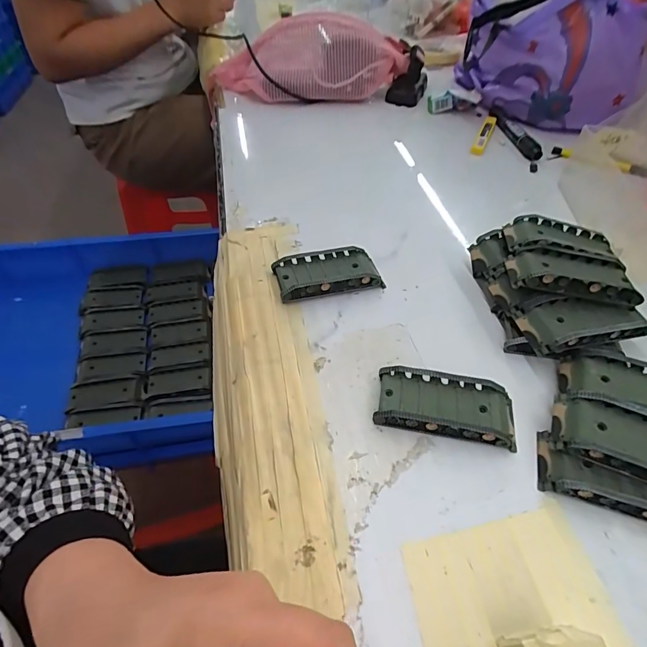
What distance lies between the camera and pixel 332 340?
0.345 metres

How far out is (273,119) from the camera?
0.678 metres

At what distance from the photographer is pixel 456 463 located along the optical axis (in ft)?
0.914

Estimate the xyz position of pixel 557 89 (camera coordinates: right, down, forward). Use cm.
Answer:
(31.2, -31.2, 55.1)

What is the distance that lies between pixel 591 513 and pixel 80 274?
75.1 centimetres

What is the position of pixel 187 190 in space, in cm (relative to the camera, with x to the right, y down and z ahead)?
(-35.8, -34.9, 108.2)

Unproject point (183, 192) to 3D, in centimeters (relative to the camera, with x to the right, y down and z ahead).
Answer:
(-36.6, -34.4, 108.0)

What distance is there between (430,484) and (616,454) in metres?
0.114

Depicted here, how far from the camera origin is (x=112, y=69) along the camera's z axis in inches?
32.36

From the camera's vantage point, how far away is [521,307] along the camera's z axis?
1.113 feet

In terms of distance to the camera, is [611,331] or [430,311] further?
[430,311]

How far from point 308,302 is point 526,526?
0.757 feet

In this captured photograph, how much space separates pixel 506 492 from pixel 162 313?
554mm

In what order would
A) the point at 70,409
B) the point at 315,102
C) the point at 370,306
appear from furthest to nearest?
1. the point at 315,102
2. the point at 70,409
3. the point at 370,306

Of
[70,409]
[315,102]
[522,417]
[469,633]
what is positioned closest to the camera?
[469,633]

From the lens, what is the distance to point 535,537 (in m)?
0.249

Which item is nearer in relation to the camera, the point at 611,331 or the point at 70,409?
the point at 611,331

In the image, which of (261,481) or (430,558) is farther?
(261,481)

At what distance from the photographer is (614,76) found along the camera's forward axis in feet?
1.781

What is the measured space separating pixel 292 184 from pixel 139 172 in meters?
0.405

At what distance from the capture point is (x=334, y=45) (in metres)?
0.622

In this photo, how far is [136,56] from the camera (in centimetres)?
83.3

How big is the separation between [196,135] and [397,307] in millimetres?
767
